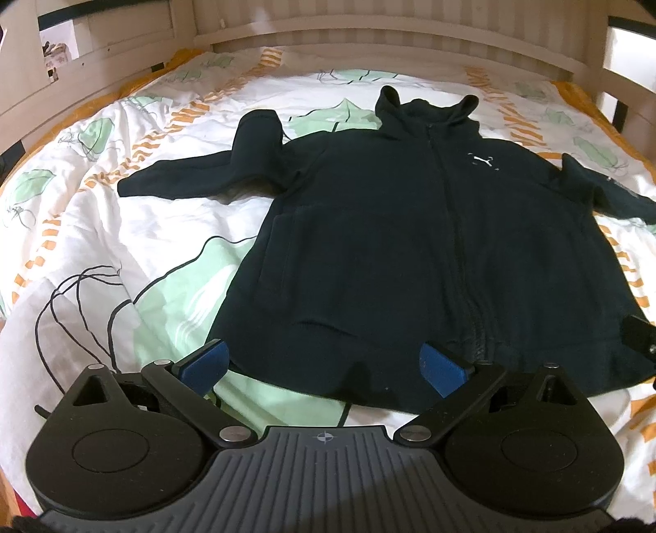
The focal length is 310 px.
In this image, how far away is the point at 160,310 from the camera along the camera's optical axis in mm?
247

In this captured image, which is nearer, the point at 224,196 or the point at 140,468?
the point at 140,468

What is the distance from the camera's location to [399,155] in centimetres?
40.3

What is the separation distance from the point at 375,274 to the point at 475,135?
38.0 cm

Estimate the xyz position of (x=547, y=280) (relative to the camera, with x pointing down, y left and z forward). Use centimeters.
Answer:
(0.6, -20.6, 22.7)

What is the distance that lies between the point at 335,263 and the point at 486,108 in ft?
2.112

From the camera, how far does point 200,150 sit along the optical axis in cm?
46.1

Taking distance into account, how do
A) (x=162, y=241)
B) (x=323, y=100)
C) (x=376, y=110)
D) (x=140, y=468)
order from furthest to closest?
(x=323, y=100) → (x=376, y=110) → (x=162, y=241) → (x=140, y=468)

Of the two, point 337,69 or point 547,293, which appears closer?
point 547,293

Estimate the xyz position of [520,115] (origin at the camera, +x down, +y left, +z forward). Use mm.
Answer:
(-396, -492, 568)

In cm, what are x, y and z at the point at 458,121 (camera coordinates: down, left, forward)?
(-28.0, -24.7, 46.8)

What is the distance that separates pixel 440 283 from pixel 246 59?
3.954 feet

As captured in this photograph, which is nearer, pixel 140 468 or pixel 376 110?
pixel 140 468

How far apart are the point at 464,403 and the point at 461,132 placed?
51.4 cm

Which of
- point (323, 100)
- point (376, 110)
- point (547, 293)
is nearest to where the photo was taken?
point (547, 293)

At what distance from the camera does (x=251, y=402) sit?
0.196 meters

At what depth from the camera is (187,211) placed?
0.341m

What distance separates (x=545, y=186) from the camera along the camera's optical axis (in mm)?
344

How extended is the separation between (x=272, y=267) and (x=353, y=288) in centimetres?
6.7

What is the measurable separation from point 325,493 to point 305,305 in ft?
0.603

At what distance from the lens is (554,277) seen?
0.748 ft

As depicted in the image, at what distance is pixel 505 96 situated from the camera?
68.6 cm

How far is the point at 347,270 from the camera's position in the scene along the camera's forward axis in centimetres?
25.2
